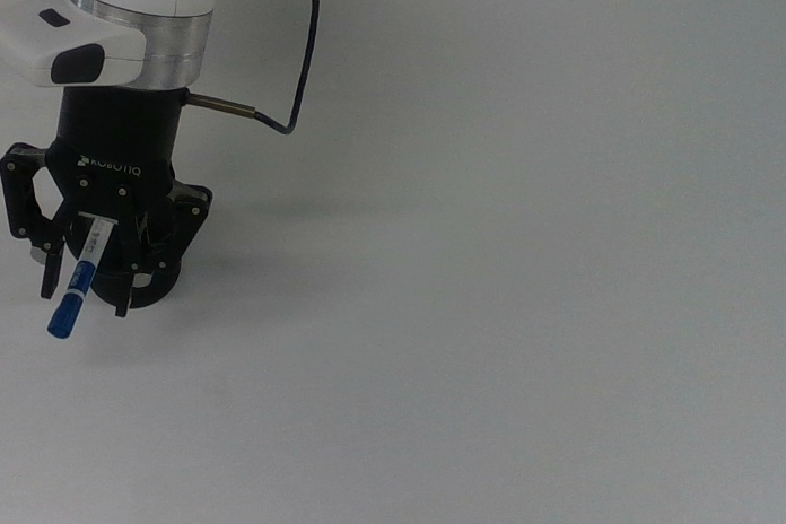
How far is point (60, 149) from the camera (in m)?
0.640
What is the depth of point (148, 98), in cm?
60.3
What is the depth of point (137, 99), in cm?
59.9
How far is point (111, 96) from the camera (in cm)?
59.5
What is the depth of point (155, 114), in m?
0.607
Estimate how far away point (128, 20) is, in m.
0.567
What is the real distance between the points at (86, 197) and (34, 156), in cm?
4.3
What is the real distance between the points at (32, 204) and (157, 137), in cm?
11.9
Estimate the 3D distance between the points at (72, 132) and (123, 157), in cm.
3.5
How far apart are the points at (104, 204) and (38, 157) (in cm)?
5.2
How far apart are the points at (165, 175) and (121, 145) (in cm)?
4.6
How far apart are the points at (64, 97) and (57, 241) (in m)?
0.103
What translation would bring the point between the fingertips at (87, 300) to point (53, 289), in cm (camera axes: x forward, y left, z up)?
-0.5, 2.2, 0.9
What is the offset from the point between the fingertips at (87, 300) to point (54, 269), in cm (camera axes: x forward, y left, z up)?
-1.9, 1.9, 2.4
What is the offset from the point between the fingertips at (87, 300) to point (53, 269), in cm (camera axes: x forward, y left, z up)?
-2.1, 1.9, 2.4
